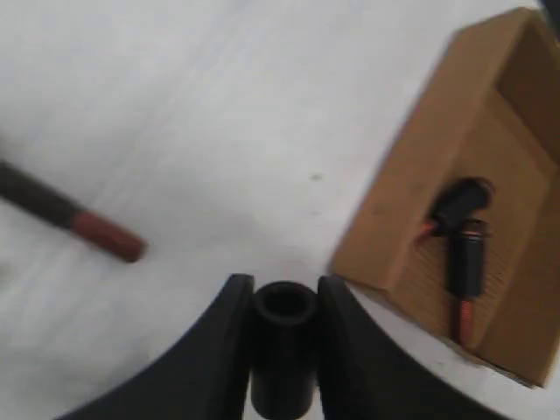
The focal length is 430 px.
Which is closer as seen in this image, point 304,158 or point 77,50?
point 77,50

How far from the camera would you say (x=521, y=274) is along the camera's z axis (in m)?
0.288

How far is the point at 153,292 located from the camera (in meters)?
0.172

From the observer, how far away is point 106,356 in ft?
0.541

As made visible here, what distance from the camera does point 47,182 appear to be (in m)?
0.150

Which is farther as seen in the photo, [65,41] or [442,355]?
[442,355]

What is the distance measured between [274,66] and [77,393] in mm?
151

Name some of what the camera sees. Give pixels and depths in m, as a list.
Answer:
- box (394,211): 0.196 m
- black sleeve (282,351): 0.103 m

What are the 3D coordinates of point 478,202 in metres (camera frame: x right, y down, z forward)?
(0.110, 0.006, 0.242)

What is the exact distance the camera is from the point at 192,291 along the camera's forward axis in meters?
0.181

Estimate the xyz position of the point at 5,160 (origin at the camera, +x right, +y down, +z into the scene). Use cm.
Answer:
(-9.0, -1.0, 14.3)

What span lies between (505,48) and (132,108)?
168 millimetres

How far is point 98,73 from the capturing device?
155 millimetres

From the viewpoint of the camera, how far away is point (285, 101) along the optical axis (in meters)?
0.195

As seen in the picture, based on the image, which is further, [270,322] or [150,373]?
[270,322]

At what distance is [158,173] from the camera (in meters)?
0.169

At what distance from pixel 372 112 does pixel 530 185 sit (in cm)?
14.9

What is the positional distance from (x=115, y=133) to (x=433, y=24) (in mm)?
177
